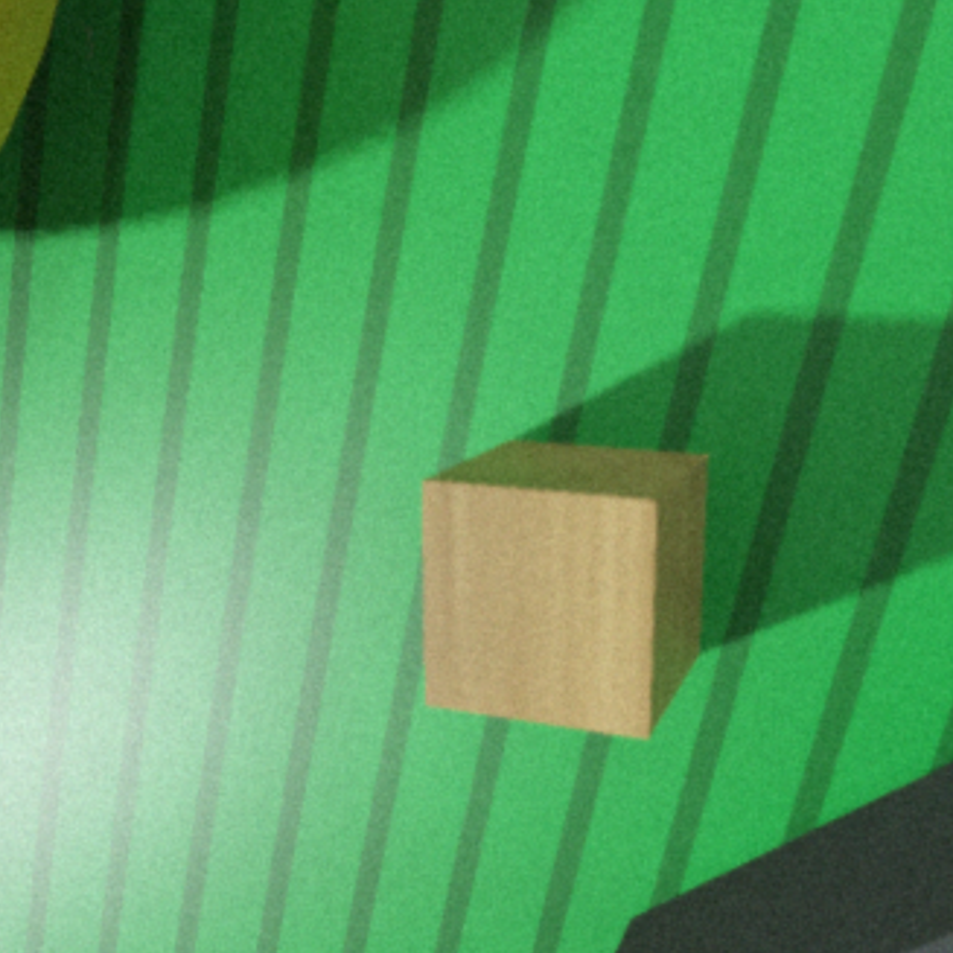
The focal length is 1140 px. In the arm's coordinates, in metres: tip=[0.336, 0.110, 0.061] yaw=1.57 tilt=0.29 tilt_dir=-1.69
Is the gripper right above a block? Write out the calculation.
Block: at (563, 584)
Spot straight below the gripper: (724, 682)
Gap right in the picture ≈ -0.013 m
Gap up in the picture ≈ 0.020 m
Picture right, in the arm's axes = (cos(yaw), sin(yaw)) = (cos(1.57), sin(1.57)) = (0.001, 1.000)
Picture up, in the arm's axes = (-sin(yaw), cos(yaw)) = (-1.000, 0.001)
Move = gap right × picture right + gap up × picture up = -0.013 × (0.001, 1.000) + 0.020 × (-1.000, 0.001) = (-0.020, -0.013) m
New position = tip + move = (0.336, 0.110) + (-0.020, -0.013) = (0.316, 0.097) m
Length of the move = √((-0.020)² + (-0.013)²) = 0.024 m
Lined up (within 0.02 m)? 0.024 ≥ 0.02, so no
